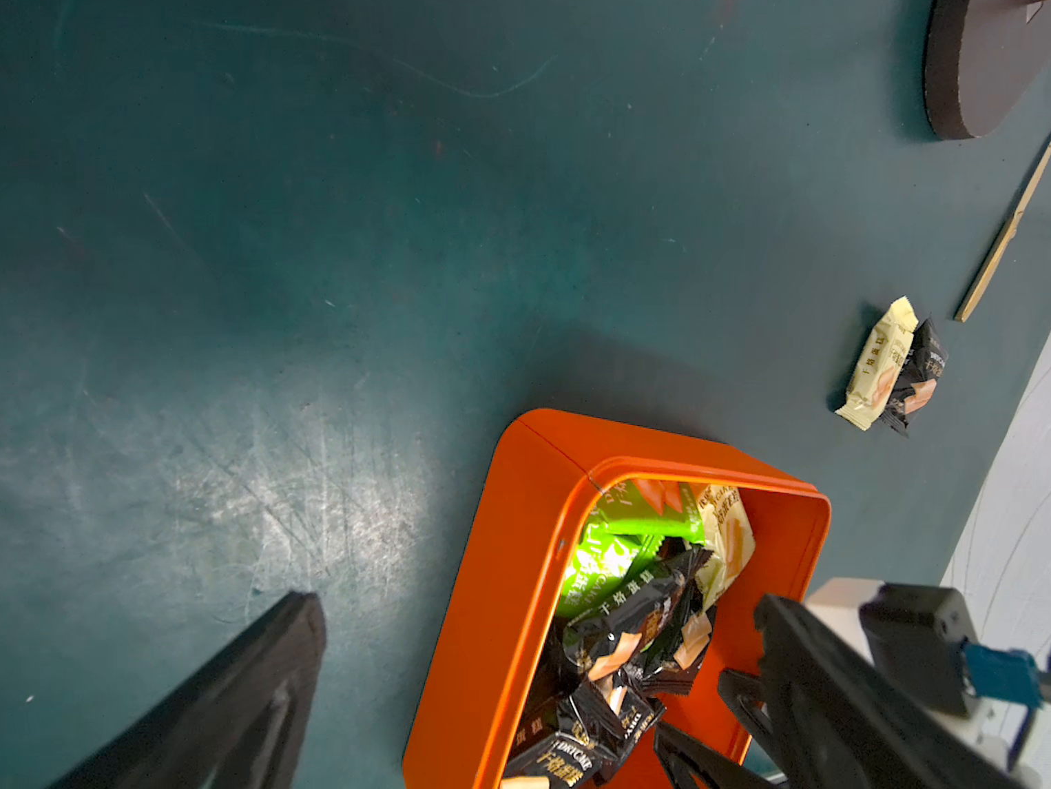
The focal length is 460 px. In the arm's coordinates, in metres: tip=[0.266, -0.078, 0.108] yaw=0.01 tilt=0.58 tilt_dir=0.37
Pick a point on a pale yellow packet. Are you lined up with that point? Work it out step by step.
Pale yellow packet: pixel (877, 364)
Going straight down, the gripper lands at: (406, 446)
Error right in the picture ≈ 0.331 m
Error up in the picture ≈ -0.015 m, ignoring height (the point only appears above the landing spot because of the viewpoint)
Picture right, in the arm's axes = (cos(yaw), sin(yaw)) = (cos(0.01), sin(0.01)) = (1.000, 0.010)
Picture up, in the arm's axes = (-sin(yaw), cos(yaw)) = (-0.010, 1.000)
Move = error right × picture right + error up × picture up = 0.331 × (1.000, 0.010) + (-0.015) × (-0.010, 1.000) = (0.331, -0.012) m
Goal = tip + move = (0.266, -0.078) + (0.331, -0.012) = (0.597, -0.090) m
Length of the move = √(0.331² + (-0.012)²) = 0.331 m
Lined up (within 0.02 m)? 0.331 ≥ 0.02, so no
